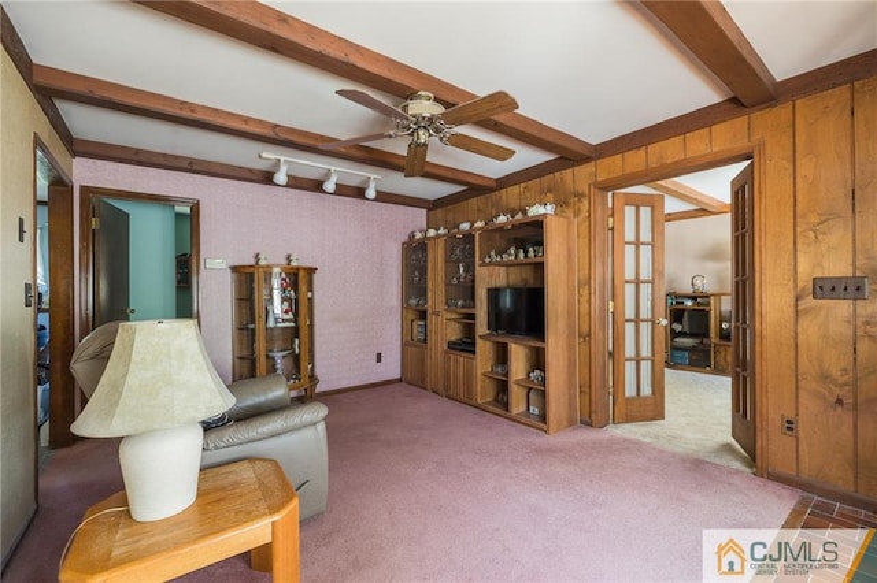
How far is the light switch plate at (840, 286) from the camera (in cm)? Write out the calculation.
Endpoints: (812, 288), (868, 288)
Real size ≈ 31.7 cm
Size in the image = 868 − 812 = 56 px
Focal length ≈ 380 px
Distance from the camera = focal length × real size ÷ size in the image = 380 × 31.7 ÷ 56 = 215.1 cm
